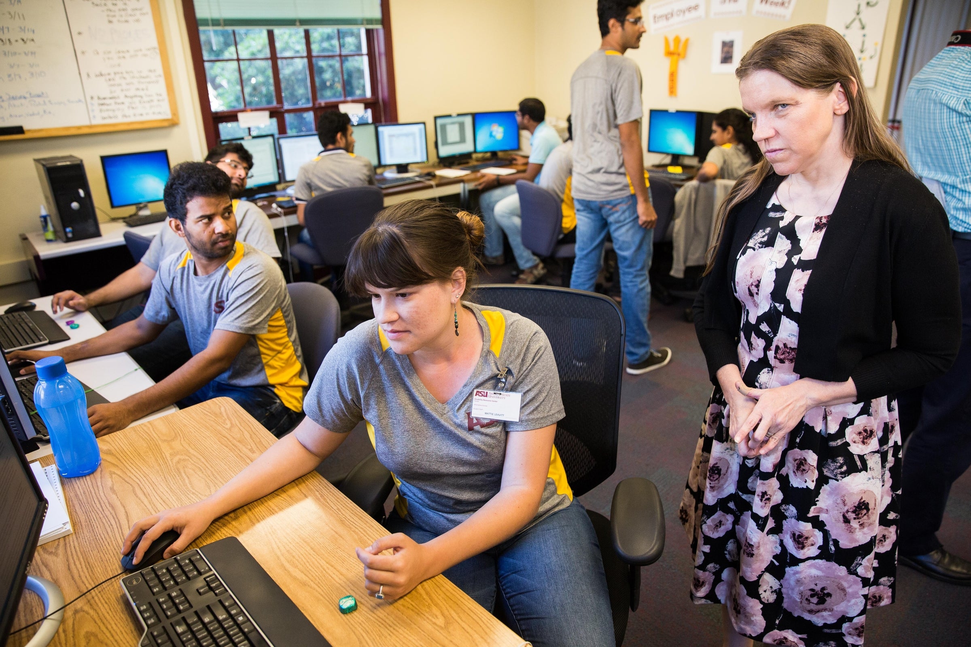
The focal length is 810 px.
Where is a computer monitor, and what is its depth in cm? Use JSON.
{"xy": [136, 178], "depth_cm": 430.0}
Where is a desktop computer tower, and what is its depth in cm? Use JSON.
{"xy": [68, 198], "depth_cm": 385.2}
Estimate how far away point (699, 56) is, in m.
5.022
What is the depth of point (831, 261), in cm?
153.1
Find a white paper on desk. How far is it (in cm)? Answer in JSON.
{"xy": [54, 507], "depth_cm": 161.4}
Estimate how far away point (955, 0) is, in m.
4.825
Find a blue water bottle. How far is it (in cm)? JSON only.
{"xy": [66, 418], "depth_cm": 166.7}
